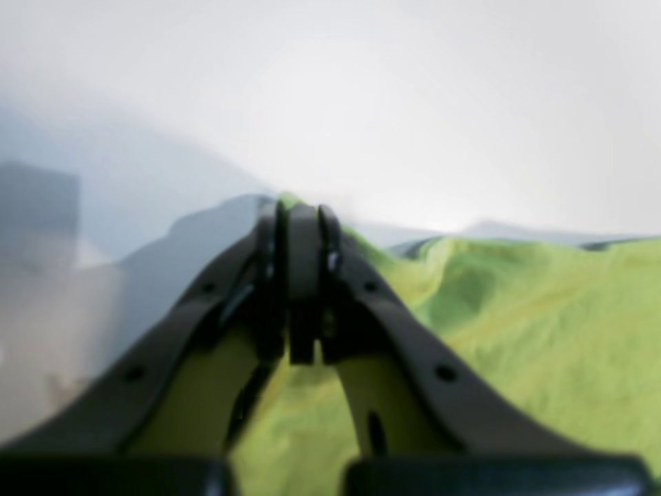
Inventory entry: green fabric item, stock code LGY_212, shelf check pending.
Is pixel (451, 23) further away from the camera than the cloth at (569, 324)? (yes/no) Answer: No.
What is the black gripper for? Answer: Grasping and picking up objects
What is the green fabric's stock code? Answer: The stock code is LGY_212.
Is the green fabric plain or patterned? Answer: Mostly plain, with soft creases
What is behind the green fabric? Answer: There is a plain, pale whitish surface with soft shadows on it.
